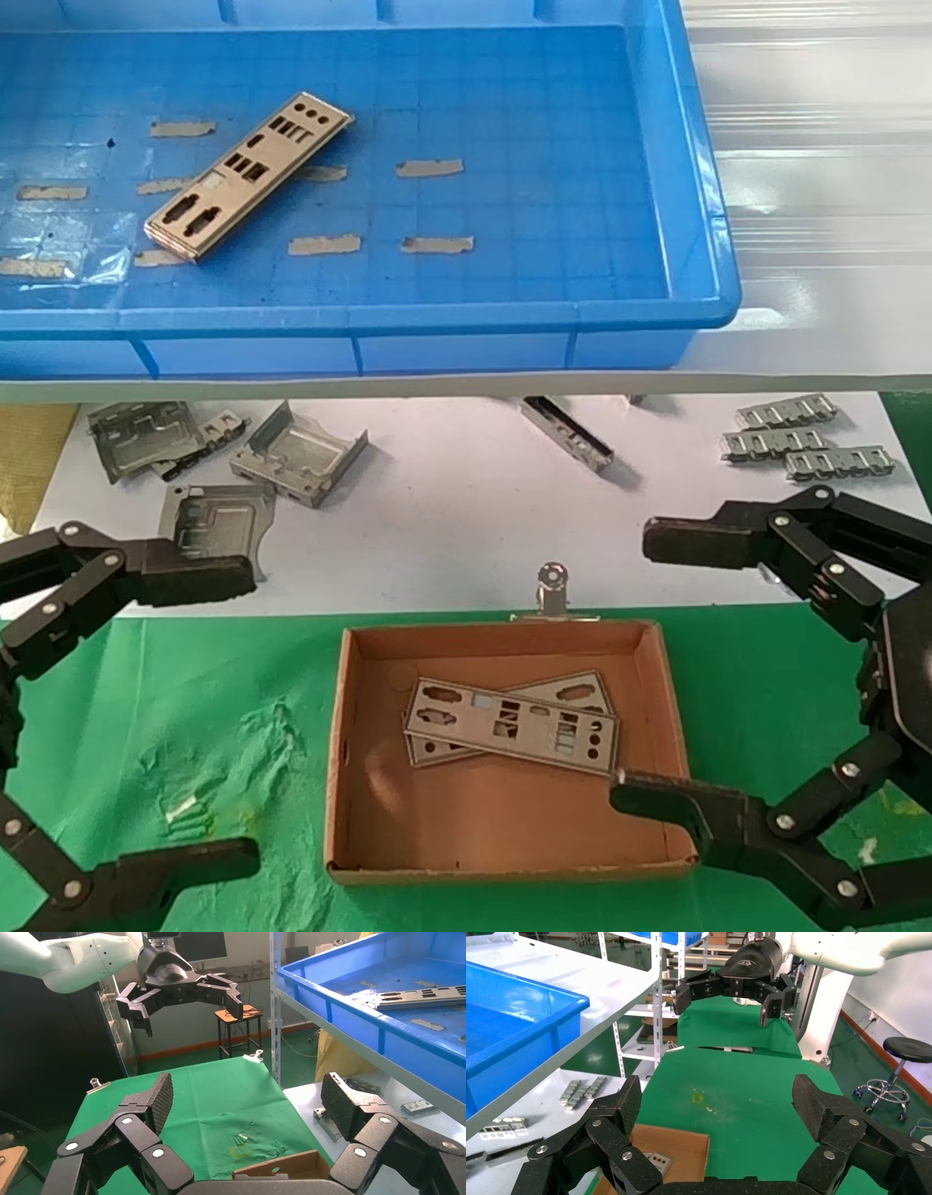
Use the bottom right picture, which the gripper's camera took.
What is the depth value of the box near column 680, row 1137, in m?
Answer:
0.520 m from the camera.
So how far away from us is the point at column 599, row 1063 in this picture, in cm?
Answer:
About 223.5 cm.
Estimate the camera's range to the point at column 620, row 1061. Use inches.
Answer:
71.7 in.
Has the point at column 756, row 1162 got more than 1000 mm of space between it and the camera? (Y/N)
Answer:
N
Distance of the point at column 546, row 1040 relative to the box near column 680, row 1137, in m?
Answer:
roughly 0.324 m
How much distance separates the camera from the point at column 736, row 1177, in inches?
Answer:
Somewhere near 19.3 in.
